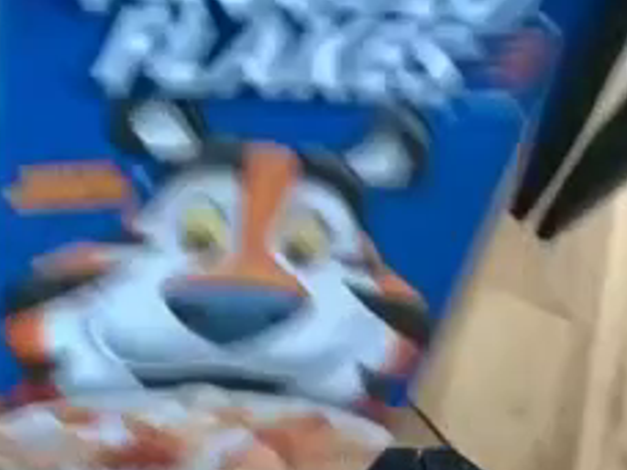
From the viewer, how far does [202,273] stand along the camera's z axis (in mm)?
136

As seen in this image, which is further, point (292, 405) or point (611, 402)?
point (611, 402)

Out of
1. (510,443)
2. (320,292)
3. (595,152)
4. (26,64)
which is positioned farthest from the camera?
(510,443)

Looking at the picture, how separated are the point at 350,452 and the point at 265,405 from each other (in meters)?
0.022

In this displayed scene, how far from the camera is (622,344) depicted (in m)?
0.312

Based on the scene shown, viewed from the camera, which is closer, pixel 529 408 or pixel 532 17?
pixel 532 17

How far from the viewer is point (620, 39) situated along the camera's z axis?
0.546 feet

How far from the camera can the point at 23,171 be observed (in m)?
0.122

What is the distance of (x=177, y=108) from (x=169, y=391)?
0.052 meters

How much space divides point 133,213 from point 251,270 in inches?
0.79

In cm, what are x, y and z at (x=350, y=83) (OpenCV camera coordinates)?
(0.5, -2.0, 12.1)

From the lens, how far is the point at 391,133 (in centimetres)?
12.6

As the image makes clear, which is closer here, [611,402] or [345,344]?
[345,344]

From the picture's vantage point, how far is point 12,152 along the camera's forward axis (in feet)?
0.394

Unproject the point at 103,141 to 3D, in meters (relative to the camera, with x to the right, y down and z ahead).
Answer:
(-0.028, -0.012, 0.121)

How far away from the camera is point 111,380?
146 mm

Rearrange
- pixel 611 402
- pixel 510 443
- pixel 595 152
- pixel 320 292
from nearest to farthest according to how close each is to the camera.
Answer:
pixel 320 292 → pixel 595 152 → pixel 510 443 → pixel 611 402

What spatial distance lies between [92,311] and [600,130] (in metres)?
0.096

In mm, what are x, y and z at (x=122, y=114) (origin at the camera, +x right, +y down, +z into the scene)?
(-25, -15, 119)

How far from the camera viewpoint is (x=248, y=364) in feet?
0.483

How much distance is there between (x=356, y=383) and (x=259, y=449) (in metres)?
0.023

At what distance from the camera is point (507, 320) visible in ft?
1.002

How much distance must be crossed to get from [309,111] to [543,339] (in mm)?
204
